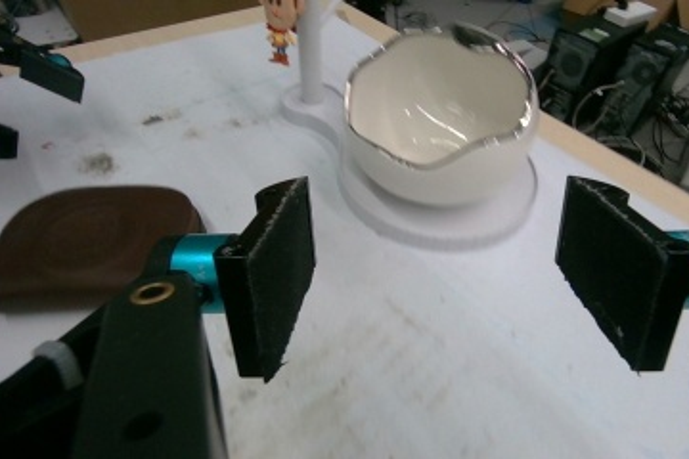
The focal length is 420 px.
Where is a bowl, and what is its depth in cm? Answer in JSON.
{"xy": [439, 115], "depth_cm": 32.9}
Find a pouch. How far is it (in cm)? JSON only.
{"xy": [88, 234], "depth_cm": 24.8}
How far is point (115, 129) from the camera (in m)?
0.360
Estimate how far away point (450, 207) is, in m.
0.313
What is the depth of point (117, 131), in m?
0.358
